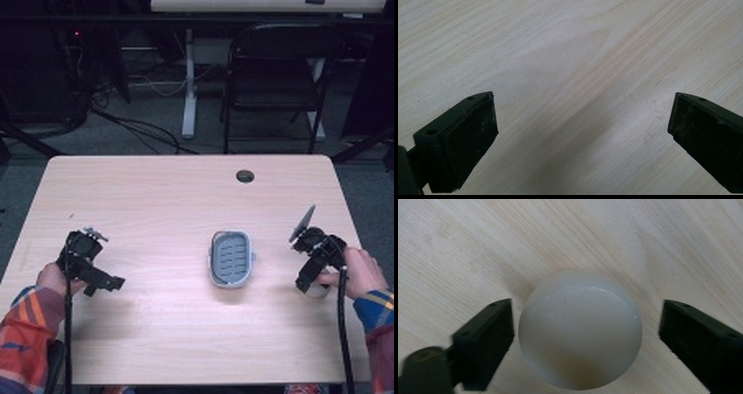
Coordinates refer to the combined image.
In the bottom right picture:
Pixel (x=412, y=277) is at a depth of 11.0 centimeters.
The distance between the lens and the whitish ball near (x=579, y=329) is 8.0 centimeters.
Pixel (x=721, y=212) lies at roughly 10.9 centimeters from the camera.
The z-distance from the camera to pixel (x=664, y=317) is 8.9 centimeters.
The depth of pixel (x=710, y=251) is 11.5 centimeters.
